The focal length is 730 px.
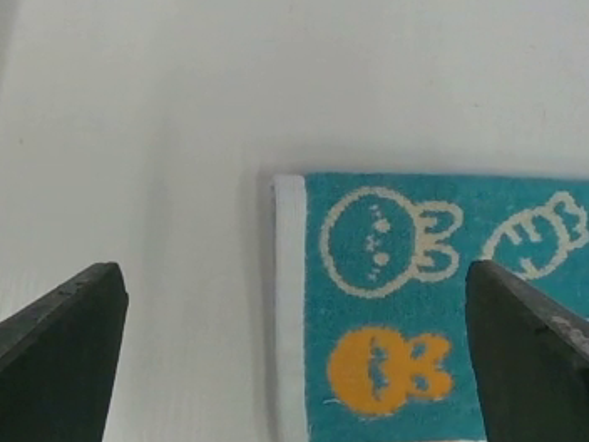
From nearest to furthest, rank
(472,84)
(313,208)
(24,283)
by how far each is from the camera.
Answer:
(24,283)
(313,208)
(472,84)

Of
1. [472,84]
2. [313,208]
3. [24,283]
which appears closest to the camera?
[24,283]

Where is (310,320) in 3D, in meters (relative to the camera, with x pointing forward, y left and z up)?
(0.330, -0.007, -0.045)

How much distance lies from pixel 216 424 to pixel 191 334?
0.040 metres

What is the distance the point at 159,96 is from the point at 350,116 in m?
0.093

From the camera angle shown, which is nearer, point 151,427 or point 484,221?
point 151,427

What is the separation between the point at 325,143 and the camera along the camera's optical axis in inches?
13.76

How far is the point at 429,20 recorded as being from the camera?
37.3cm

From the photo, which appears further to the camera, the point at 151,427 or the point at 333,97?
the point at 333,97

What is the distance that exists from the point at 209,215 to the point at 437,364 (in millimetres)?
126

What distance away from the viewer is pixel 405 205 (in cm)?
34.9

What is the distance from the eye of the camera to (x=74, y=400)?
117mm

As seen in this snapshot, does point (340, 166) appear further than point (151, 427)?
Yes

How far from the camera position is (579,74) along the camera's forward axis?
1.265 feet

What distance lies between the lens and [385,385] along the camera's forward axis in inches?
13.04

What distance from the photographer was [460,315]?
346mm

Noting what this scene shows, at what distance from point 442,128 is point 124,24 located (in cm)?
16.4

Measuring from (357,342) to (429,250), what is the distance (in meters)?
0.057

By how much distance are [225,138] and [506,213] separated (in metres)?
0.144

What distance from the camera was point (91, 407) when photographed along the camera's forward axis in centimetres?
12.7

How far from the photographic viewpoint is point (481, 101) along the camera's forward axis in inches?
14.59

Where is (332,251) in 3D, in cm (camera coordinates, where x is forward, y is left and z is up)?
(33.7, -1.7, -1.4)

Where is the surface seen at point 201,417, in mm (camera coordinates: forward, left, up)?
(316, 40, -84)
